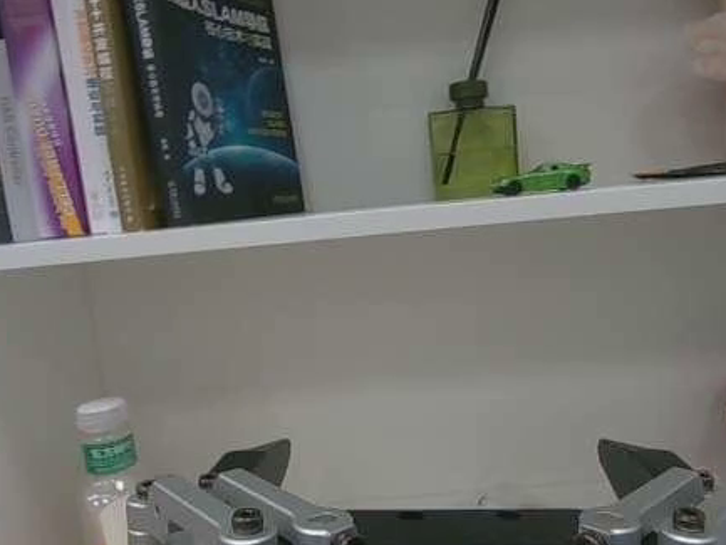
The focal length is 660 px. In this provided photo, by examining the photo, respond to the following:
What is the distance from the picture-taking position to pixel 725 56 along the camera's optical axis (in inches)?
22.69

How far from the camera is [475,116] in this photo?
670 millimetres

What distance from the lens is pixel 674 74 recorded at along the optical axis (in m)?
0.682

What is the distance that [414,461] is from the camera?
2.490 ft

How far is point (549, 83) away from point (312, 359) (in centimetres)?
39.6

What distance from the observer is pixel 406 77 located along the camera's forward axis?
706 millimetres

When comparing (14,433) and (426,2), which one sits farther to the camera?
(426,2)

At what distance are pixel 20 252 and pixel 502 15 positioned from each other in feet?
1.659

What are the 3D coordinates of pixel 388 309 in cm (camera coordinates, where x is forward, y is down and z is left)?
(73.9, 4.2, -2.9)

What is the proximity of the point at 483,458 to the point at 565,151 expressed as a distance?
1.174 ft

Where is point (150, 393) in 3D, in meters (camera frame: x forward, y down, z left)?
(0.773, 0.140, 0.243)

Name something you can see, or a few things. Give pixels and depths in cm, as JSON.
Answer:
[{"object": "tiny green toy car", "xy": [542, 180], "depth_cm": 53.9}, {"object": "green reed-diffuser bottle", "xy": [475, 145], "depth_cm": 67.4}]

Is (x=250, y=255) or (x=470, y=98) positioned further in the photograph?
(x=250, y=255)

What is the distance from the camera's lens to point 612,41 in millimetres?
684

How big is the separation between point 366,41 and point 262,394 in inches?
15.93

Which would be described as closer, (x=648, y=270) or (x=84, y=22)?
(x=84, y=22)

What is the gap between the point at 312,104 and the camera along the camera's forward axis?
71.6 centimetres

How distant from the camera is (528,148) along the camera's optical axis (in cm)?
70.7
